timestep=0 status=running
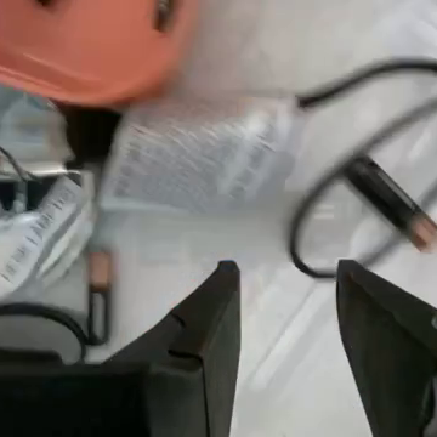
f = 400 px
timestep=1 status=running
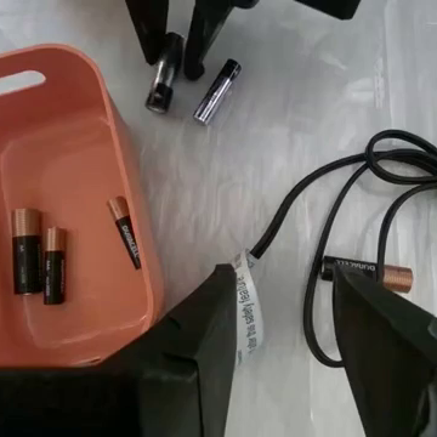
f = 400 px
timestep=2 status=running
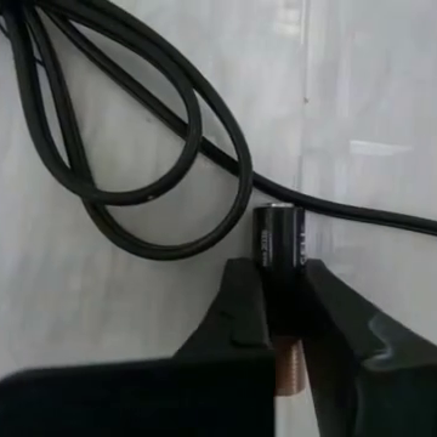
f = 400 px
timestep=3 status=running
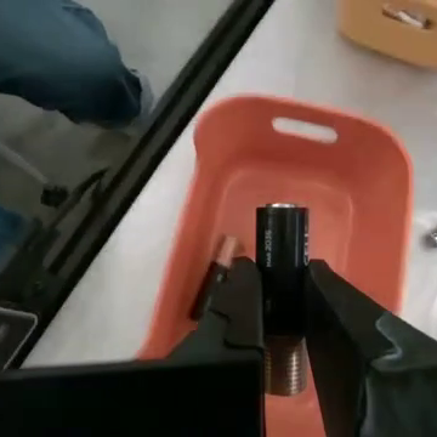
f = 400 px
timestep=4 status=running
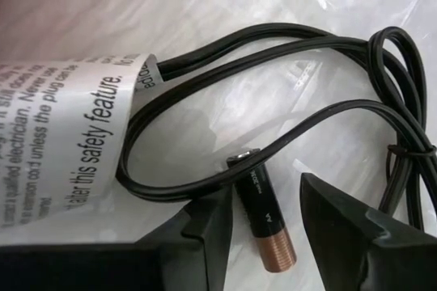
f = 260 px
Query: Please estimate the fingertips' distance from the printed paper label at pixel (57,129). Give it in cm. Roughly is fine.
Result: approximately 8 centimetres
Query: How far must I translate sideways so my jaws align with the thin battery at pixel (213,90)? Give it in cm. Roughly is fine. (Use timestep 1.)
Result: 4 centimetres left
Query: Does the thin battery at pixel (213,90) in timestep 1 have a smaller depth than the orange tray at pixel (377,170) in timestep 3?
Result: no
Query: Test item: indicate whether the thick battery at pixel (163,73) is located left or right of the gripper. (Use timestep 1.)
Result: left
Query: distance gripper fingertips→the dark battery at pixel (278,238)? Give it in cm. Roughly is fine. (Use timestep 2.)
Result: approximately 2 centimetres
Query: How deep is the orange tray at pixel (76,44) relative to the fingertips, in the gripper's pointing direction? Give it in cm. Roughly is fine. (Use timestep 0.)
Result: approximately 9 centimetres
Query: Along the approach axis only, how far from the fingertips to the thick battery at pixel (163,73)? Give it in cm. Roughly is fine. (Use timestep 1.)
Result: approximately 16 centimetres
